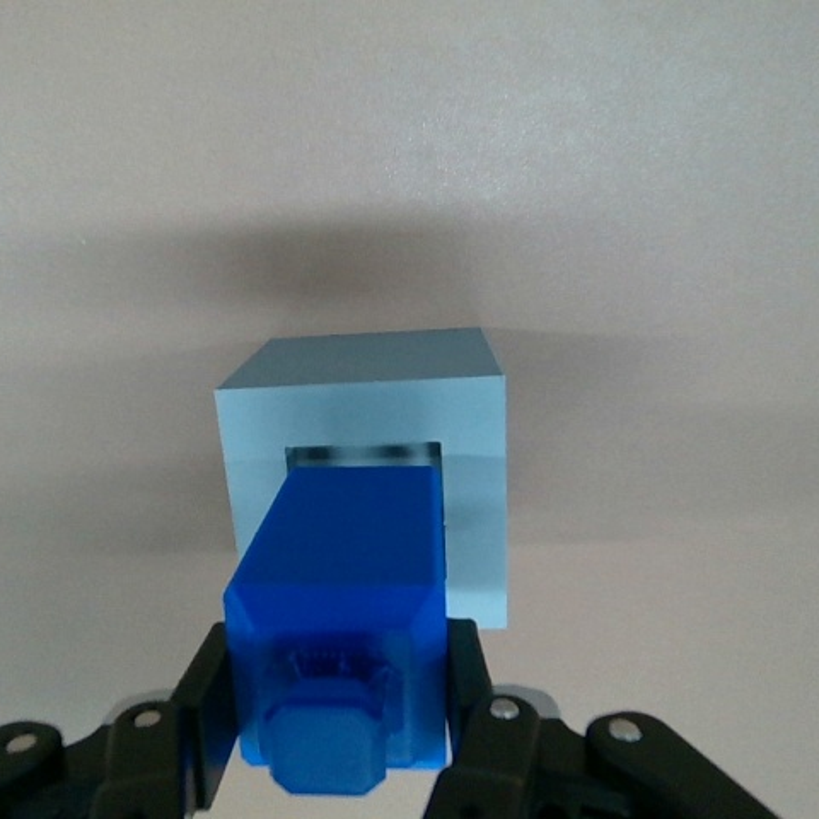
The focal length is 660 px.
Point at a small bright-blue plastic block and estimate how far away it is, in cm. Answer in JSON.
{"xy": [335, 601], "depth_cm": 13.3}
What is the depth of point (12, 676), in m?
0.34
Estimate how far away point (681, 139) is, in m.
0.25
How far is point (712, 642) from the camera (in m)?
0.32
